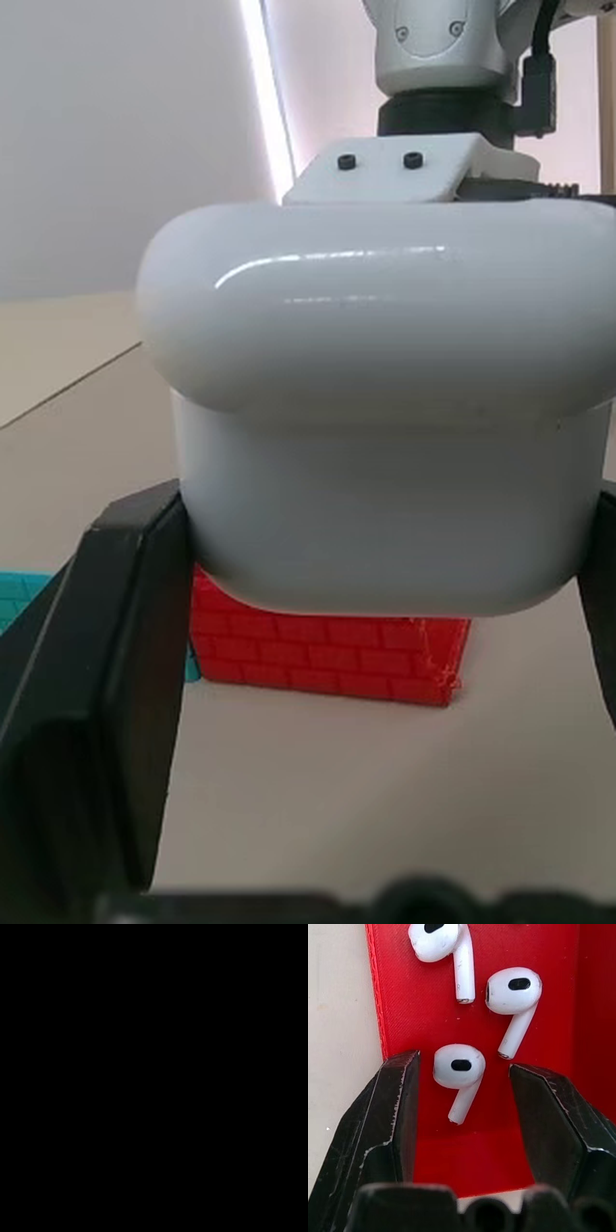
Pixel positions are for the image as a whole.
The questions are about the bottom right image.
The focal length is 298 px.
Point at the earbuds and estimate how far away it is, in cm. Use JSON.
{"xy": [459, 1068], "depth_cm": 9.5}
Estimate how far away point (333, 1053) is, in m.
0.103
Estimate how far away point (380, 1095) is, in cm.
7.6
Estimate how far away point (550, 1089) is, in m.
0.081
